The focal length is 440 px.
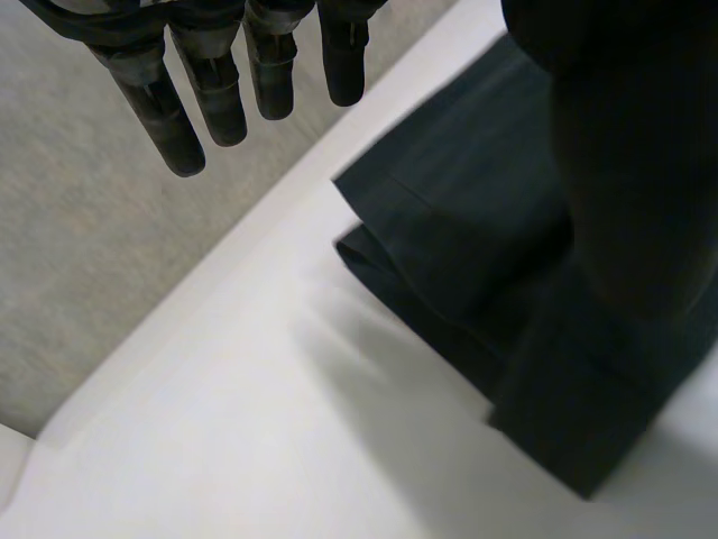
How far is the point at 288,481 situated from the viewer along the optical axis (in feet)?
0.678

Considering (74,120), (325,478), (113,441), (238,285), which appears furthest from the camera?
(74,120)

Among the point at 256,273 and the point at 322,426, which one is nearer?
the point at 322,426

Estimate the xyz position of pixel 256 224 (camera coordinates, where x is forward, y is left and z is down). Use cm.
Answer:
(57.3, 13.5, -6.4)

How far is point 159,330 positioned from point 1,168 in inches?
10.33

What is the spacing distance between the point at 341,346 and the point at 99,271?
1.538ft

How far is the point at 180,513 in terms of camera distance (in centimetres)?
24.4

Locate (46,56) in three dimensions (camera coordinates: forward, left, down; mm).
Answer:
(503, 361, -250)

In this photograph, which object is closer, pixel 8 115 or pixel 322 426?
pixel 322 426

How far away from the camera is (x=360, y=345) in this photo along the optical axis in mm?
243

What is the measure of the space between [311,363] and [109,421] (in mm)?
281

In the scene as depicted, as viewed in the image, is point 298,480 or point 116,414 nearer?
point 298,480

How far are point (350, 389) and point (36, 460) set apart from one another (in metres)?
0.473

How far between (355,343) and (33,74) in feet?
1.722

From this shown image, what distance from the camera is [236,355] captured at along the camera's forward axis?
0.334 meters

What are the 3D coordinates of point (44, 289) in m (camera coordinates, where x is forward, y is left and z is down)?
(0.557, 0.403, 0.020)

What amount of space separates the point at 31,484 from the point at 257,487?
382 mm

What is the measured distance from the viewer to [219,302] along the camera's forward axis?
0.445m

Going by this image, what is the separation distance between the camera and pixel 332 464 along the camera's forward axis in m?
0.197

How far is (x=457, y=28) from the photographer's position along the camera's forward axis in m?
0.584

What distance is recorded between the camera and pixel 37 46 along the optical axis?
49.8 centimetres

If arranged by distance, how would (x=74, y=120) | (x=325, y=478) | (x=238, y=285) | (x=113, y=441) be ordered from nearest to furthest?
(x=325, y=478) → (x=113, y=441) → (x=238, y=285) → (x=74, y=120)

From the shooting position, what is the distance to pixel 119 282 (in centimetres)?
59.3
